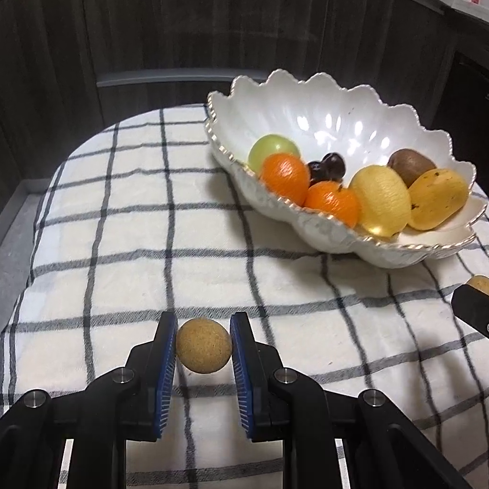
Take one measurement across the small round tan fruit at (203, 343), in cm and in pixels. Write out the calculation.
True span ≈ 2.3 cm
Edges: (203, 317), (203, 374)
Span in the image = 374 − 317 = 57 px
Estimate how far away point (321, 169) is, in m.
0.245
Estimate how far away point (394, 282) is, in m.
0.205
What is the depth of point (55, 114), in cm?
73.8
